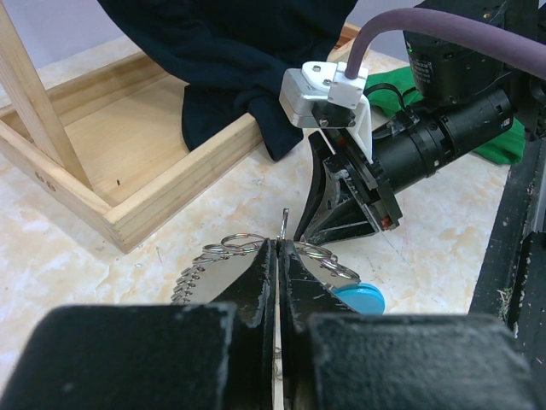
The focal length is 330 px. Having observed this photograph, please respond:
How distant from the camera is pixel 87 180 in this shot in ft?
1.20

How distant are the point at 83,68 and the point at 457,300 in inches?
25.17

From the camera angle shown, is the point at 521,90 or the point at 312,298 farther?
the point at 521,90

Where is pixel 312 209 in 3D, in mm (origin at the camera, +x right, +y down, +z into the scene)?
(32, 4, 307)

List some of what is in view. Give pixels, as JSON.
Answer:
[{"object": "keyring", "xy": [184, 280]}]

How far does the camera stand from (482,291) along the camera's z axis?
353mm

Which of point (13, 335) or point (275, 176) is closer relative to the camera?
point (13, 335)

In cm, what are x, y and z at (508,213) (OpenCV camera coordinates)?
(30.0, 1.1, 43.0)

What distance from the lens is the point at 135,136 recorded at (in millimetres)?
443

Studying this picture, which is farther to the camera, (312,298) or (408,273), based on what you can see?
(408,273)

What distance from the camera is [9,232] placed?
339 millimetres

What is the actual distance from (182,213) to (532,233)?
41.0cm

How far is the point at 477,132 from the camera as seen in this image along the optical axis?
24.7cm

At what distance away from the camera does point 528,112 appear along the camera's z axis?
241mm

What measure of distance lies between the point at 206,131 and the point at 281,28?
0.17 metres

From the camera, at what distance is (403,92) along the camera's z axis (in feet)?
1.56

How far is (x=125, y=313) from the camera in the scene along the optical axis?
0.114 feet

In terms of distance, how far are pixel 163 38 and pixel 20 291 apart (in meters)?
0.31
